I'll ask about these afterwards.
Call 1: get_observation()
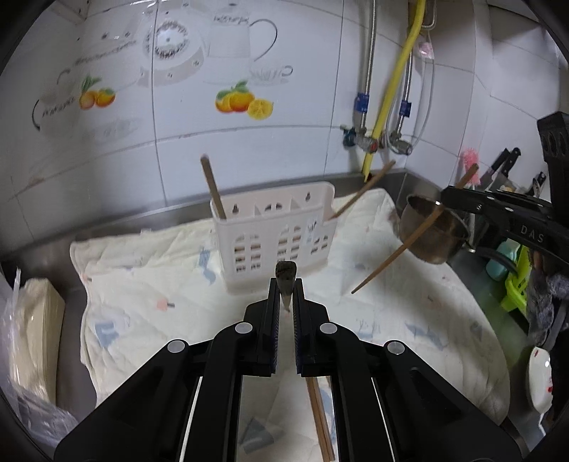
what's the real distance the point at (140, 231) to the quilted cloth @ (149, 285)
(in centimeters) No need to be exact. About 9 centimeters.
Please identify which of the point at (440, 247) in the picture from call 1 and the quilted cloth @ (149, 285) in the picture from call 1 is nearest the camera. The quilted cloth @ (149, 285) in the picture from call 1 is closer to the camera.
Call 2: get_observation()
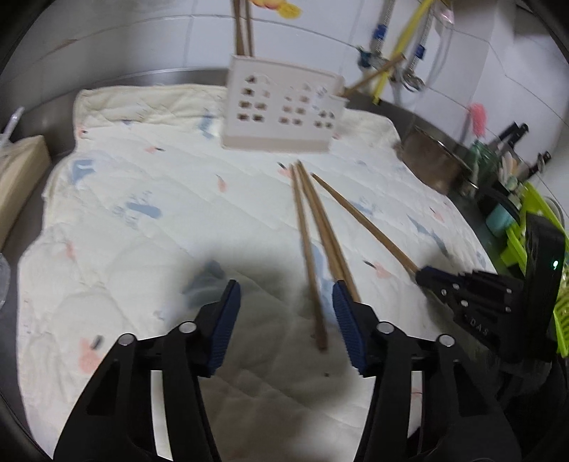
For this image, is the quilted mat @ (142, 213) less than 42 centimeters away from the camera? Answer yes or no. yes
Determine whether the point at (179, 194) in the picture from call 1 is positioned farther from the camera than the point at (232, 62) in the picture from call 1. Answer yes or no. yes
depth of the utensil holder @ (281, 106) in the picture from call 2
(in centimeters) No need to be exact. Close to 28 centimeters.
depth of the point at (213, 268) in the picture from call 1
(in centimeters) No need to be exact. The camera is 37 centimeters from the point at (213, 268) in the picture from call 1.
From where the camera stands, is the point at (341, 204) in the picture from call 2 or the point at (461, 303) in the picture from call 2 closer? The point at (461, 303) in the picture from call 2, it seems.
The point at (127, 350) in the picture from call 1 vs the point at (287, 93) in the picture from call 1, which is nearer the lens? The point at (127, 350) in the picture from call 1, it seems.
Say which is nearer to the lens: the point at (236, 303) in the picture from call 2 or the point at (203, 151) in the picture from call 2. Pretty sure it's the point at (236, 303) in the picture from call 2.
